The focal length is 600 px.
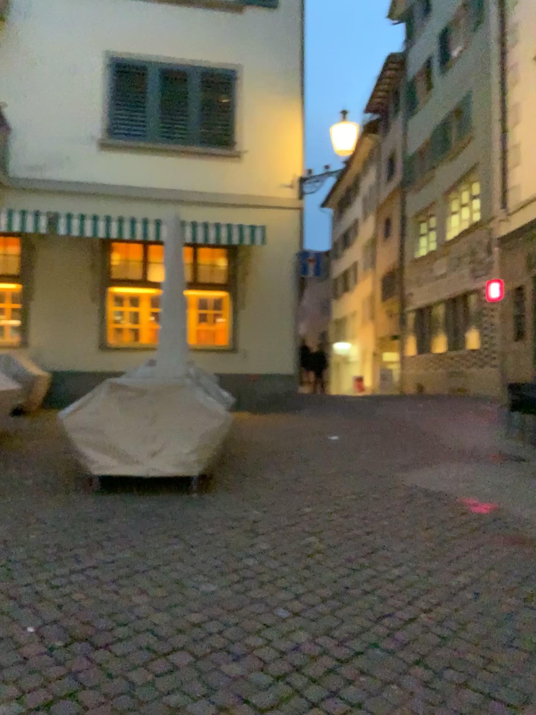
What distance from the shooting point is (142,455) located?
4832mm

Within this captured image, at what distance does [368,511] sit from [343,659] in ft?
7.15

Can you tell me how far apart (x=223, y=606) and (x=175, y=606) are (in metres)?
0.23

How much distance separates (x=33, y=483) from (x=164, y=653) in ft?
8.65

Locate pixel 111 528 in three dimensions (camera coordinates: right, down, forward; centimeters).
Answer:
(-103, 118, 398)

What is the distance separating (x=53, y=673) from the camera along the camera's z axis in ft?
7.70

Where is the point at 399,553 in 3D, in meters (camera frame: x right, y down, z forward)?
(0.85, 1.30, 3.84)

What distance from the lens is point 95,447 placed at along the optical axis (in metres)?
4.77

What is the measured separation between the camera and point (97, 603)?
115 inches

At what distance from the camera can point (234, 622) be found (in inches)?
111

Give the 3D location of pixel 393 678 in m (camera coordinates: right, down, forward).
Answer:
(0.52, 1.34, 2.43)

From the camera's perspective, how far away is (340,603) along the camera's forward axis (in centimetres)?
308

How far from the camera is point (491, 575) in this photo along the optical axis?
3568 millimetres

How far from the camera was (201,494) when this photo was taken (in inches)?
192

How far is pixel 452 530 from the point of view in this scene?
4.38 meters
